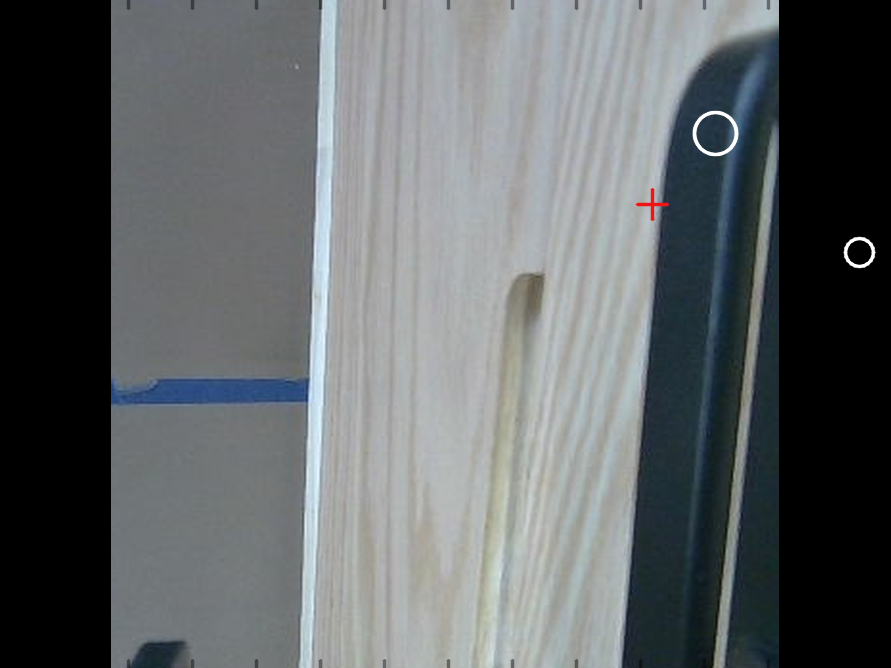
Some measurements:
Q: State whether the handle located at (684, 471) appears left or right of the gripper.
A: Right.
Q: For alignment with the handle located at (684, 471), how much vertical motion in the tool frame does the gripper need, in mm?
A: Up: 40 mm.
